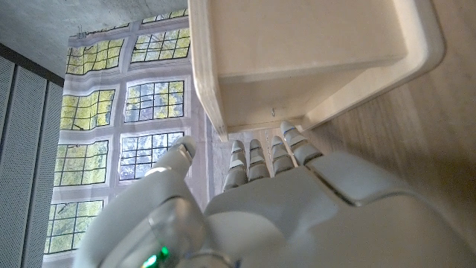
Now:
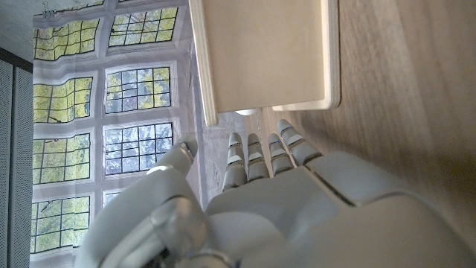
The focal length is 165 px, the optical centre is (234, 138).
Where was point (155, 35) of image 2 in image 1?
[172, 52]
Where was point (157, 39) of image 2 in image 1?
[174, 55]
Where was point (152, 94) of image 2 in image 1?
[167, 105]
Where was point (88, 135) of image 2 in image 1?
[106, 142]
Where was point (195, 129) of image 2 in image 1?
[206, 139]
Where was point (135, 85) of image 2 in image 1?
[152, 97]
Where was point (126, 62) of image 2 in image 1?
[145, 77]
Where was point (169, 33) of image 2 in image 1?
[185, 51]
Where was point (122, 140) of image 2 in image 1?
[137, 147]
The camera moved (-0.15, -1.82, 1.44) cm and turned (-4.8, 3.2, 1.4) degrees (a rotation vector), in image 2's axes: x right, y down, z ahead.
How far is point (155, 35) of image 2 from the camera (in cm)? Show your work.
Same point in image 1: (172, 52)
Lens distortion: small, but non-square pixels can throw off triangulation
Estimated depth ≈ 75.2 cm
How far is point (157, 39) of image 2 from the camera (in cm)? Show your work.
Same point in image 1: (174, 55)
Lens distortion: small, but non-square pixels can throw off triangulation
Estimated depth ≈ 74.8 cm
